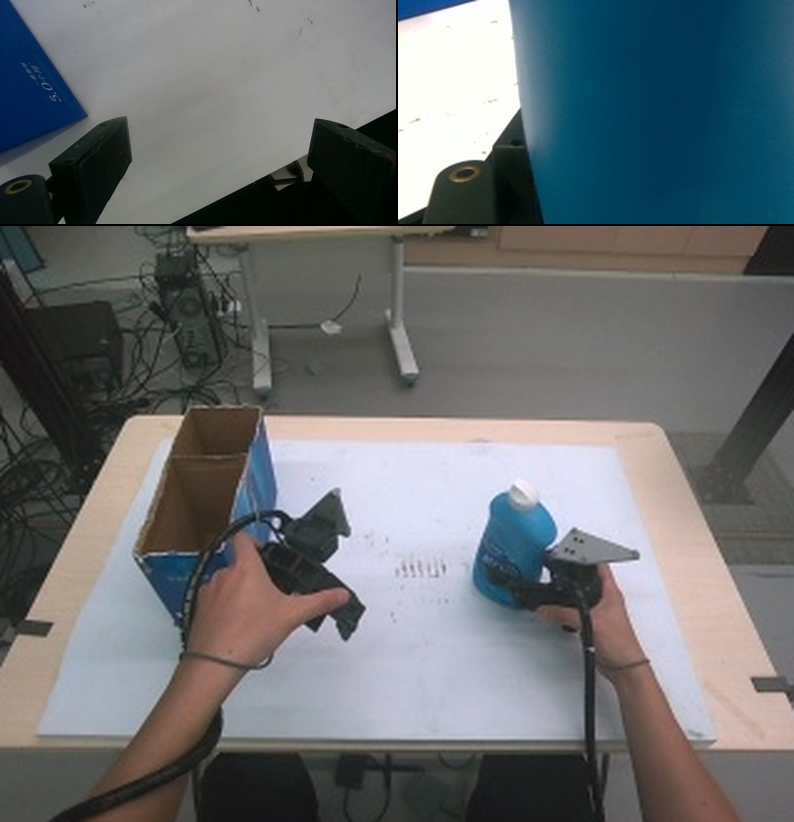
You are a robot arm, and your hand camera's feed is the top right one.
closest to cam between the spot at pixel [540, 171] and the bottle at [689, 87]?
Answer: the bottle at [689, 87]
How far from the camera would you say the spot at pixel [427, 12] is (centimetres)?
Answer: roughly 37.6 cm
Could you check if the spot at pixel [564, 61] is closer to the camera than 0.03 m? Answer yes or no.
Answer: no
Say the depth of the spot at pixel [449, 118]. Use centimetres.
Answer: roughly 22.3 cm
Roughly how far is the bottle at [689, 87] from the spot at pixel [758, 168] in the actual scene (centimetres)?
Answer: roughly 1.9 cm
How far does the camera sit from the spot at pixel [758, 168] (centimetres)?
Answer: roughly 5.1 cm
